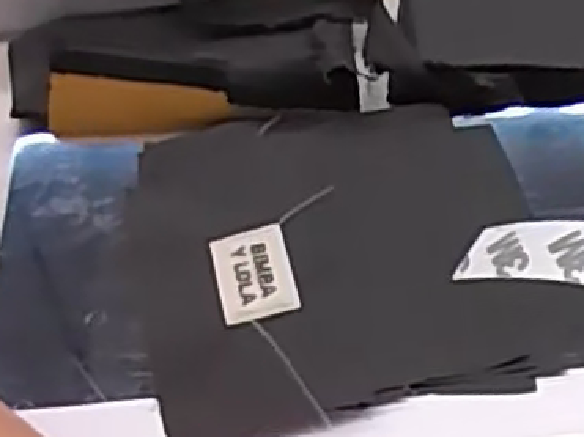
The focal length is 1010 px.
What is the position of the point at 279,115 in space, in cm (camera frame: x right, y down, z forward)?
(-0.6, -5.5, 54.9)

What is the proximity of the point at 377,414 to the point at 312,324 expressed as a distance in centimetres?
5.1

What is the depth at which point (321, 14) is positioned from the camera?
2.026ft

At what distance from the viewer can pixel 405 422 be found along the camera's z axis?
433 millimetres

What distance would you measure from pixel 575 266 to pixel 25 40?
0.494m

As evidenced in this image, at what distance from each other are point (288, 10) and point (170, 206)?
178 millimetres

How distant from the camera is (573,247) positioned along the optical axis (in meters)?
0.190

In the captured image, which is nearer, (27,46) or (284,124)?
(284,124)

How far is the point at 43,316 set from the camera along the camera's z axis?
47.4cm

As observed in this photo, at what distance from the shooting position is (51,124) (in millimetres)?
570

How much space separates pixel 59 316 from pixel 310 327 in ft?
0.386

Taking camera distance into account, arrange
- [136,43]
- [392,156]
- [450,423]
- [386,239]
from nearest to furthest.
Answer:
[450,423]
[386,239]
[392,156]
[136,43]

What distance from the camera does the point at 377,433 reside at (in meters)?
0.429

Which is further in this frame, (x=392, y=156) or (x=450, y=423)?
(x=392, y=156)

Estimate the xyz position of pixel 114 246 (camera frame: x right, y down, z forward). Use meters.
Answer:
(-0.086, 0.014, 0.494)

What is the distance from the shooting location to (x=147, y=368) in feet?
1.487

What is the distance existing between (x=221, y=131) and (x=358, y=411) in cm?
17.8

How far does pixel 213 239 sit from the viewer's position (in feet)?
1.593

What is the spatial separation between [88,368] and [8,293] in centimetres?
6.2

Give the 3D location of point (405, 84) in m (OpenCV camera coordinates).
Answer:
(0.063, -0.075, 0.565)

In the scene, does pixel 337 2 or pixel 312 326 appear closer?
pixel 312 326

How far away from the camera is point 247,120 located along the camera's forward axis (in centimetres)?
54.3

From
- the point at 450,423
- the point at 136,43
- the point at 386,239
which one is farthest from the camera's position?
the point at 136,43
